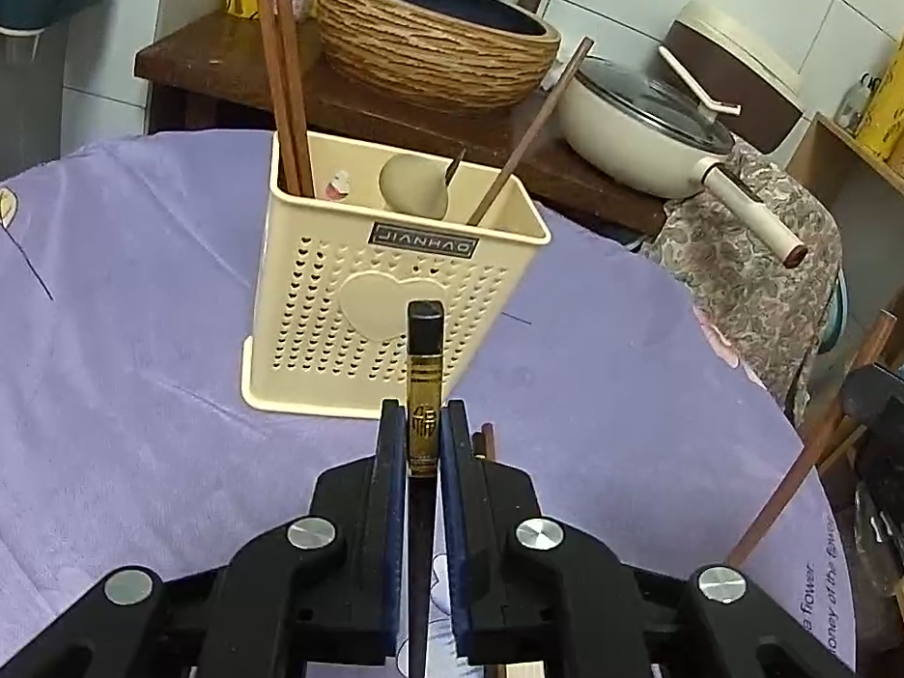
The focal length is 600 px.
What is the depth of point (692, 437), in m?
0.424
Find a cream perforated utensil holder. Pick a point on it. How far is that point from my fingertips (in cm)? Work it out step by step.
Where the fingertips would meet: at (418, 420), depth ≈ 13.1 cm
Cream perforated utensil holder: at (341, 270), depth ≈ 28.8 cm
Ahead = object depth − fingertip depth = 28.8 − 13.1 = 15.7 cm
Right of the fingertips ≈ -3.8 cm
Down from the fingertips ≈ -3.2 cm
Straight-line distance = √(ahead² + right² + down²) = √(15.7² + (-3.8)² + (-3.2)²) = 16.5 cm
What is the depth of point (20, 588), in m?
0.204
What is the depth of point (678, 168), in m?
0.756
